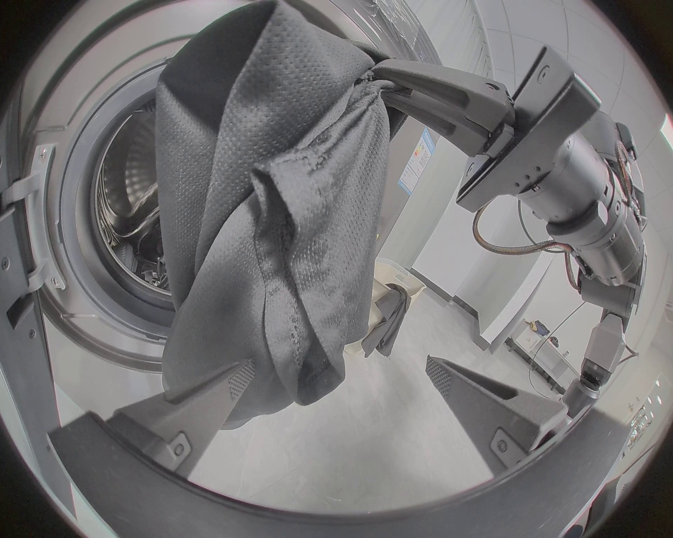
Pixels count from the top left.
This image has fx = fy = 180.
Question: Give me the range from the camera to pixel column 445, row 310. [millimetres]
Answer: Around 1802 millimeters

Question: Give me the range from the camera to pixel column 451, row 289. [millimetres]
Answer: Around 2158 millimeters

Question: Give me the range from the camera to pixel column 337, row 423. [millimetres]
Answer: Around 407 millimeters

Question: Give me the range from the camera to pixel column 440, row 407. [millimetres]
Answer: Around 566 millimeters

Question: Give me the range from the camera to pixel column 354, row 360. [millimetres]
Answer: Around 660 millimeters

Question: Give me the range from the camera to pixel column 428, row 349. [millimetres]
Answer: Around 967 millimeters

